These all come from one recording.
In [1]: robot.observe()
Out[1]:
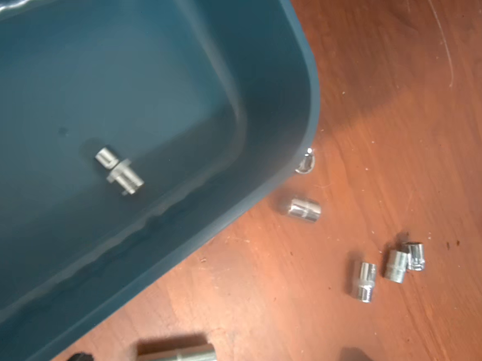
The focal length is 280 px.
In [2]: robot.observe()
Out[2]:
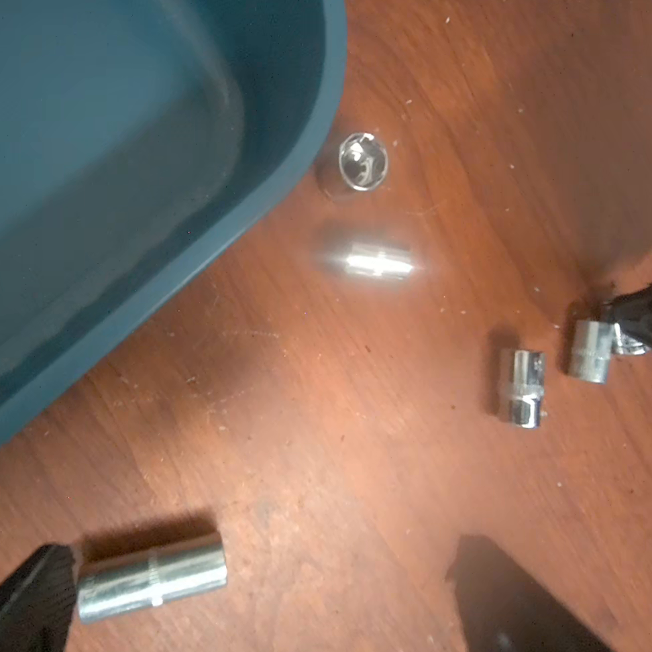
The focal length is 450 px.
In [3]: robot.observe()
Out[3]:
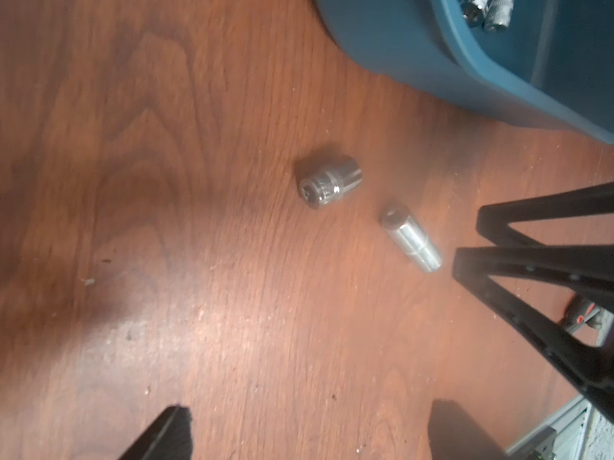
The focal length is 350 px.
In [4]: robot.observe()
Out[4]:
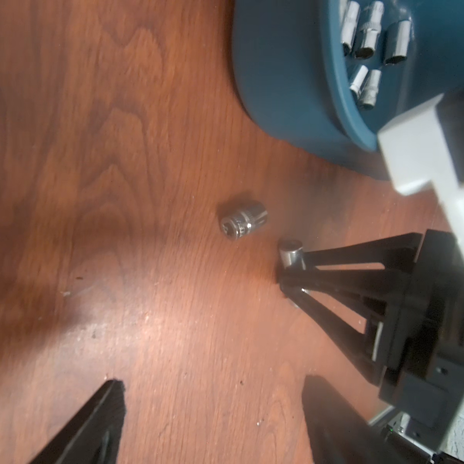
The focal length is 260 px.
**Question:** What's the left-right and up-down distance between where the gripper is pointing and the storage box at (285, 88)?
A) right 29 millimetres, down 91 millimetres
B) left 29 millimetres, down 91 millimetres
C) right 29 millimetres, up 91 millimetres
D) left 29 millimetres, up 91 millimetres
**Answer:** C

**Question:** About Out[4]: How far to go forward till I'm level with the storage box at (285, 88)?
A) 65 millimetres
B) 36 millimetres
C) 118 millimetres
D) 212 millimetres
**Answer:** A

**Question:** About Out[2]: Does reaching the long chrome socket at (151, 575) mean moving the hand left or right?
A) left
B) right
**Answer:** A

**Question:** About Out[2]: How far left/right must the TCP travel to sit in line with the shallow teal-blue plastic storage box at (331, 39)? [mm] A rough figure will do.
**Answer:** right 14 millimetres

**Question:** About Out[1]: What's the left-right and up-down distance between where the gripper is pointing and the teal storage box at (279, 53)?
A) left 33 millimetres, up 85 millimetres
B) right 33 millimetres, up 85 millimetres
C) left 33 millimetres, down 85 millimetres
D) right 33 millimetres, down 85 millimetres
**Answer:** B

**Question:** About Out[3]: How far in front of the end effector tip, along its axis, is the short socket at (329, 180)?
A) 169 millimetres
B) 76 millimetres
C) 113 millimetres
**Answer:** B

